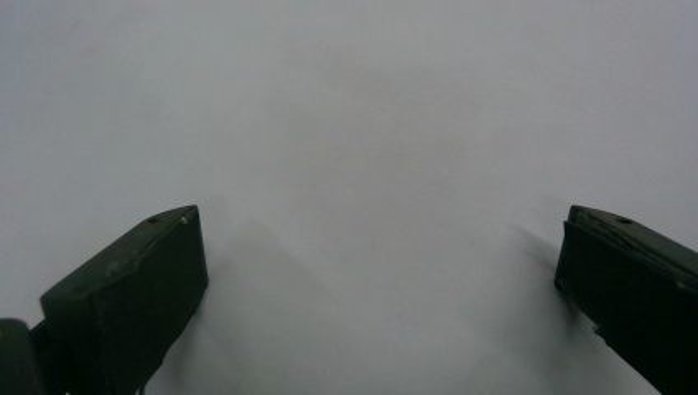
What's the distance between point (344, 144) and point (466, 214)?
A. 4 cm B. 7 cm
Answer:
A
Can you tell me whether point (344, 144) or point (491, 321) is closer to the camera?
A. point (344, 144) B. point (491, 321)
Answer:
B
From where this photo was taken, how far away is point (466, 214)?
A. 7 cm B. 16 cm C. 10 cm D. 23 cm
Answer:
C
Estimate depth: point (524, 209).
A. 17 cm B. 10 cm C. 6 cm D. 4 cm
Answer:
B
Along the viewing direction, how far away is point (692, 190)?
A. 18 cm B. 29 cm C. 11 cm
Answer:
C
distance point (491, 321) and point (384, 274)
A. 7 cm B. 4 cm C. 3 cm D. 10 cm
Answer:
C
Would you say point (695, 219) lies more than 4.5 cm from where the camera is?
A. Yes B. No
Answer:
A
From the camera's point of view, is point (384, 274) more than 4.8 cm away?
A. No B. Yes
Answer:
B
